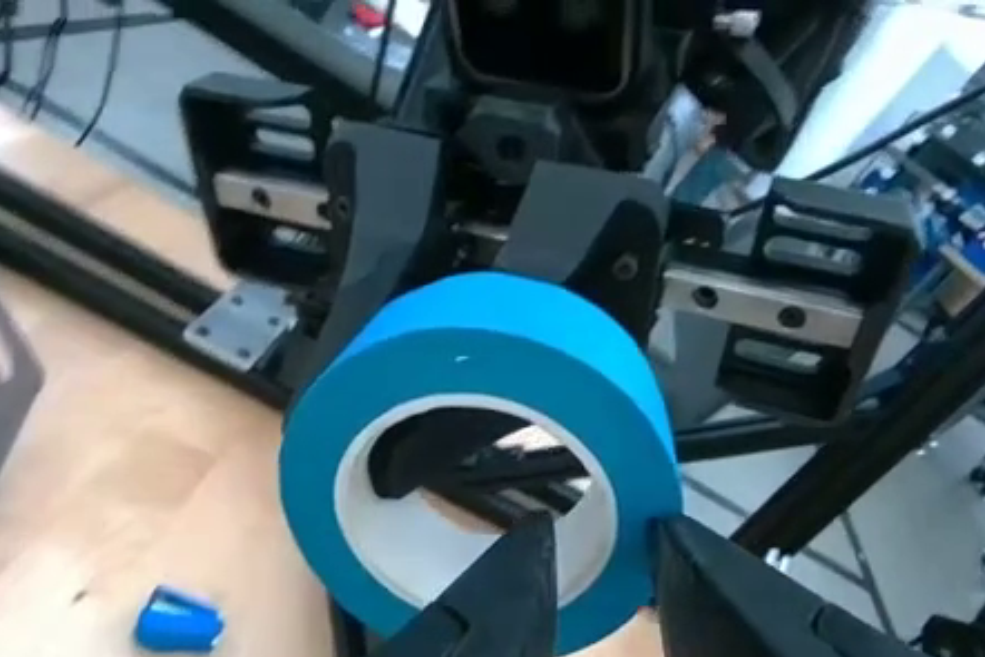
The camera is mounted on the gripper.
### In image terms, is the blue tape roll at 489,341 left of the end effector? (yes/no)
Yes.

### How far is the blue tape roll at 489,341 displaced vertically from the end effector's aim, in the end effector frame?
1.2 in up.

